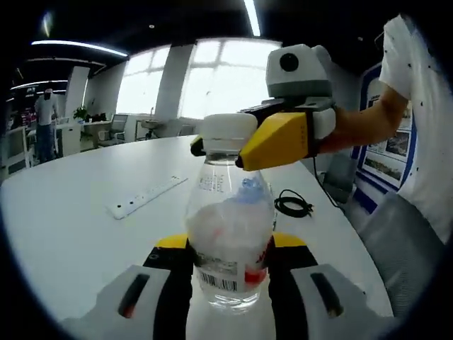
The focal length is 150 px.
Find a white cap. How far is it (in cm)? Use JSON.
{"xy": [225, 131], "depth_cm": 7.6}
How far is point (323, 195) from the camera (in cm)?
55.6
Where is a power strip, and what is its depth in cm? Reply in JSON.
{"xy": [124, 208], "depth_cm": 25.8}
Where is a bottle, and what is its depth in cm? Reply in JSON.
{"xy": [230, 207], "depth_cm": 7.3}
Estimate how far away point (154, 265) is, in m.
0.062
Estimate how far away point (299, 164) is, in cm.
113.6
